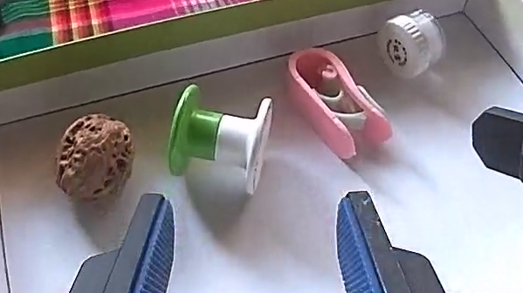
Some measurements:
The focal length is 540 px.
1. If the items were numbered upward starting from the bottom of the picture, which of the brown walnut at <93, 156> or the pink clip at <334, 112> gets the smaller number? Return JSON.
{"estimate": "the brown walnut"}
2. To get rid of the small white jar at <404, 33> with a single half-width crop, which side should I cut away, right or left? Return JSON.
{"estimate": "right"}
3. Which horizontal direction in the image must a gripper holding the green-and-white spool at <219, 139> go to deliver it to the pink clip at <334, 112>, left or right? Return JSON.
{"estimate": "right"}
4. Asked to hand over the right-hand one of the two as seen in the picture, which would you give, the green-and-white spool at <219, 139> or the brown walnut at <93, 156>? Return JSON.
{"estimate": "the green-and-white spool"}
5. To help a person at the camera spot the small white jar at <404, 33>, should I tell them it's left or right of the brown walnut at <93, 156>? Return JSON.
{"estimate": "right"}
